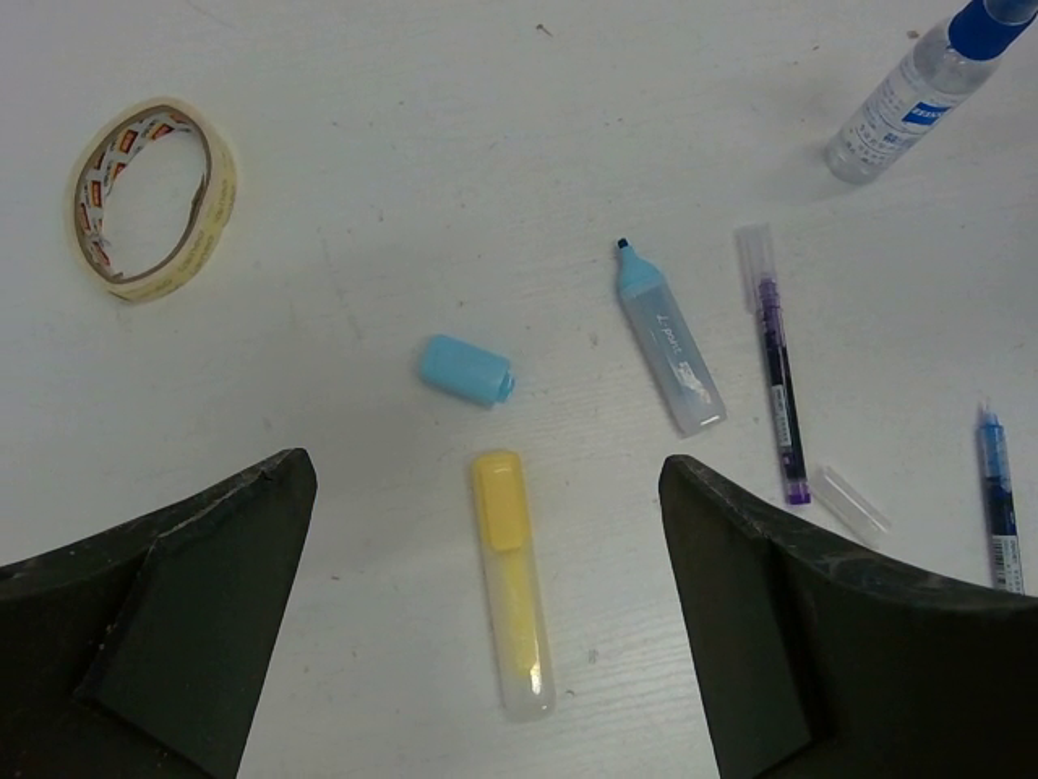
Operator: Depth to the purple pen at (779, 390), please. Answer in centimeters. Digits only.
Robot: 31.0
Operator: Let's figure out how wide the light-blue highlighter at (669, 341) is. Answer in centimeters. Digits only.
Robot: 2.5
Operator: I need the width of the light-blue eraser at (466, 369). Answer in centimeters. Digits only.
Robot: 2.6
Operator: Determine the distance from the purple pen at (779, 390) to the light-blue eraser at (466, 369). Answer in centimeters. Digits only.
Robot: 15.3
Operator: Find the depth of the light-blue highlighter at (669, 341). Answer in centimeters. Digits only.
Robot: 30.7
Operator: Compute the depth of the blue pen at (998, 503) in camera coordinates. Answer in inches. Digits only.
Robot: 11.9
